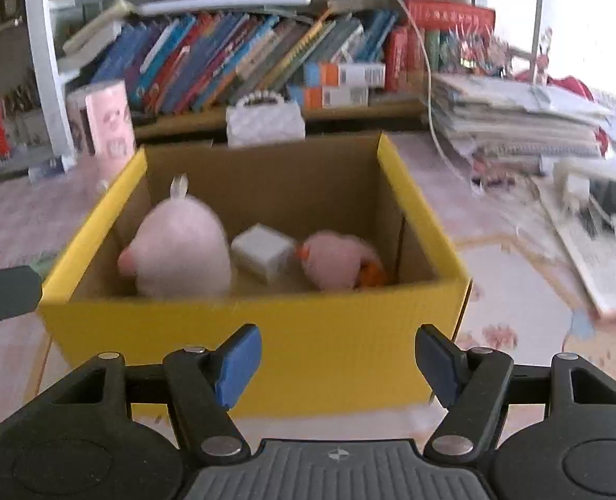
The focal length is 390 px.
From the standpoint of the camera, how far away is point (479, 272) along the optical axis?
1.209ft

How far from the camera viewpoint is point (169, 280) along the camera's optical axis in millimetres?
262

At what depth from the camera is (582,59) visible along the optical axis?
0.921 meters

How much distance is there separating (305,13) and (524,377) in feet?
2.382

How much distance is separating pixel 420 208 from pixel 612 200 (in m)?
0.339

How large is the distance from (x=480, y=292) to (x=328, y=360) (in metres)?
0.203

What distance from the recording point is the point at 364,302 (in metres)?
0.185

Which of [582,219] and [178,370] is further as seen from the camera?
[582,219]

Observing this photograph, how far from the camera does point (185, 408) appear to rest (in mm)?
67

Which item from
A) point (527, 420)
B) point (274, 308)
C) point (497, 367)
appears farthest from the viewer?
point (527, 420)

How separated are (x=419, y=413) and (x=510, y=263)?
0.213 metres

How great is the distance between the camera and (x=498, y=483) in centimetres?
4.6

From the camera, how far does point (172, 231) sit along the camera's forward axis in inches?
10.15

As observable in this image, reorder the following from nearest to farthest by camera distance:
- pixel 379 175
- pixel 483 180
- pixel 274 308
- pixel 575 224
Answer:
pixel 274 308
pixel 379 175
pixel 575 224
pixel 483 180

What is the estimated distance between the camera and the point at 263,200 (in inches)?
15.17

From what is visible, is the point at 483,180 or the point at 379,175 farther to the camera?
the point at 483,180

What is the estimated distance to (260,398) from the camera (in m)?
0.233

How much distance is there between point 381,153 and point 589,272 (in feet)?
0.859

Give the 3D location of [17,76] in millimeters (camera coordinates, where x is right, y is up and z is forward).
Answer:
(-737, 419, 705)

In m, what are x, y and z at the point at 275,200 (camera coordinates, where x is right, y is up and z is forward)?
(-0.032, 0.049, 0.386)

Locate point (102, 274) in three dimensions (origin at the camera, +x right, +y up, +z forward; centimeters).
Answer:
(-15.1, -1.9, 25.9)

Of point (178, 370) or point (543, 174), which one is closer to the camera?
point (178, 370)

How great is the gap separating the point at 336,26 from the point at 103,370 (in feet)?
2.378
